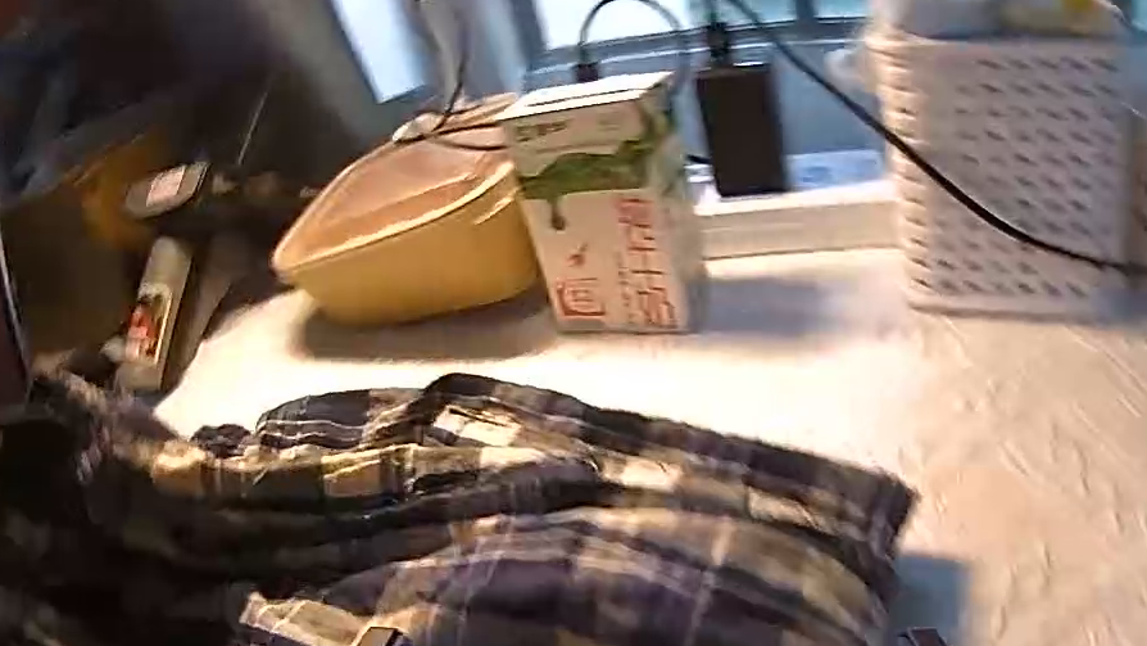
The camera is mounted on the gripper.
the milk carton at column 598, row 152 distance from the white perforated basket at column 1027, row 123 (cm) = 16.4
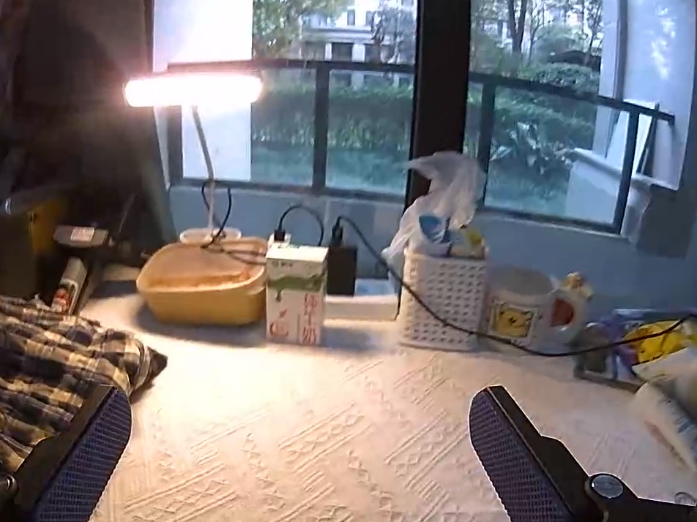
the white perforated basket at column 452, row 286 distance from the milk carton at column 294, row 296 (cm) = 17.7
